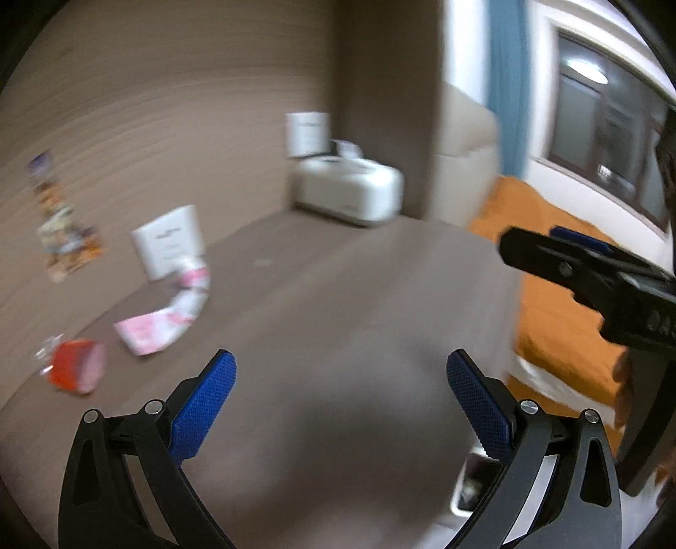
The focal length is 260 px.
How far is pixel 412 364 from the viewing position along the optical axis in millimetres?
228

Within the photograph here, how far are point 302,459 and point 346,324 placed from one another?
143 mm

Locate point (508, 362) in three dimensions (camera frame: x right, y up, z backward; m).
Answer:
(0.180, -0.083, -0.223)

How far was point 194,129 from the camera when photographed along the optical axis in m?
0.272

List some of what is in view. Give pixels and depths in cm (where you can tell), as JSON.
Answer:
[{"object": "white box-shaped appliance", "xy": [349, 190], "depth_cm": 40.4}, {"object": "white bin", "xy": [471, 486]}, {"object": "red packet", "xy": [76, 368]}, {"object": "crumpled pink-and-white wrapper", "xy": [169, 317], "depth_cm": 25.1}]

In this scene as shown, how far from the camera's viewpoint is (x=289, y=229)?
16.68 inches

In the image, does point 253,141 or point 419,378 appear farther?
point 253,141

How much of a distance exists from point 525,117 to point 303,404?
244.0 cm

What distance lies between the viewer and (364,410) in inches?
7.62

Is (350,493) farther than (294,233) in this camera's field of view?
No

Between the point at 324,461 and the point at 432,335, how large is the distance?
6.48 inches

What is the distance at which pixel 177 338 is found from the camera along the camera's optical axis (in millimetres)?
241

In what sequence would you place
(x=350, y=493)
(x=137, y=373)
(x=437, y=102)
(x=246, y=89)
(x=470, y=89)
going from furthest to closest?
(x=470, y=89) → (x=437, y=102) → (x=246, y=89) → (x=137, y=373) → (x=350, y=493)

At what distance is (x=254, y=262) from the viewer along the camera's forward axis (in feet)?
1.152

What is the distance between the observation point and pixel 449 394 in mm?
201

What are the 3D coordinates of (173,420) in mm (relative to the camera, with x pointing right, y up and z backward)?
(-52, -43, -61)

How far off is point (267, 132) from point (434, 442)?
0.470 m

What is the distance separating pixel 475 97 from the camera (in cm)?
137.5
